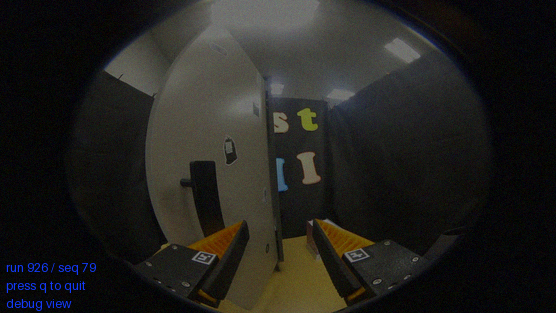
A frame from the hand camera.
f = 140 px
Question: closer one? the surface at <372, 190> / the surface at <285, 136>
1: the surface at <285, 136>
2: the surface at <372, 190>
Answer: 2

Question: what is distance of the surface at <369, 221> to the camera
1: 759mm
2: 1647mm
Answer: 1

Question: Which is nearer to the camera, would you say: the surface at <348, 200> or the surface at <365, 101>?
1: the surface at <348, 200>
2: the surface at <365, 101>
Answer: 2

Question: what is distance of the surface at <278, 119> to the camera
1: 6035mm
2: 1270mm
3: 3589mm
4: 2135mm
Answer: 2

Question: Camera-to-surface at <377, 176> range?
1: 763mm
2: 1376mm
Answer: 1

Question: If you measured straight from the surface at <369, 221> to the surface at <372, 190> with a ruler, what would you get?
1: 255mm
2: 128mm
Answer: 1

